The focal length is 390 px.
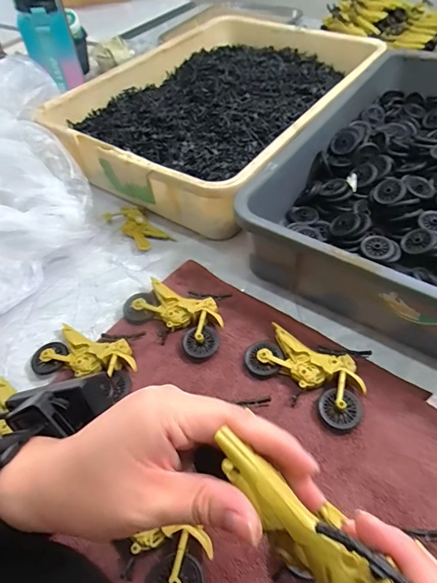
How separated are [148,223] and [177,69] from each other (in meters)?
0.392

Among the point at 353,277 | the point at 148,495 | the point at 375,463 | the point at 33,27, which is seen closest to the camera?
the point at 148,495

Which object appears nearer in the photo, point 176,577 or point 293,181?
point 176,577

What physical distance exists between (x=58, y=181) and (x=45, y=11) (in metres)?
0.369

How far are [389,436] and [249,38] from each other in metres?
0.792

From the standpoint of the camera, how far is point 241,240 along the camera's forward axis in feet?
1.683

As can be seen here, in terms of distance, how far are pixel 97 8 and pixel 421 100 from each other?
1.096 m

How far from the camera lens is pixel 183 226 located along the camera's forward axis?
1.762ft

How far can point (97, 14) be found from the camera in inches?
48.89

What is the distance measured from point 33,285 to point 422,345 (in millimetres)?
441

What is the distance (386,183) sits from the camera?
50.2 centimetres

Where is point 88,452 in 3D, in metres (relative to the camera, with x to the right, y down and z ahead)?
(-0.061, 0.075, 0.181)

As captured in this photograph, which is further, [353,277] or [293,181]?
[293,181]

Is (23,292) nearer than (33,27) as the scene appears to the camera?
Yes

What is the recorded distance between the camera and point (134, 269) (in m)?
0.494

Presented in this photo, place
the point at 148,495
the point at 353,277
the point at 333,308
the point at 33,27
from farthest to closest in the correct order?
the point at 33,27
the point at 333,308
the point at 353,277
the point at 148,495

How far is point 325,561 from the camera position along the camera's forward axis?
0.514 ft

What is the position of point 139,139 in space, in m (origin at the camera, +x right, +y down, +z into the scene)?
(-0.122, -0.234, 0.598)

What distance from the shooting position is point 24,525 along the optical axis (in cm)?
18.9

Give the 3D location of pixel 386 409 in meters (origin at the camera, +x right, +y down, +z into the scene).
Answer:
(0.155, 0.109, 0.356)

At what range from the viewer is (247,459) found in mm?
170

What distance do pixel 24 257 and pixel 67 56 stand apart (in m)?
0.528

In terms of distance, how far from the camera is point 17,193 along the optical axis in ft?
1.563
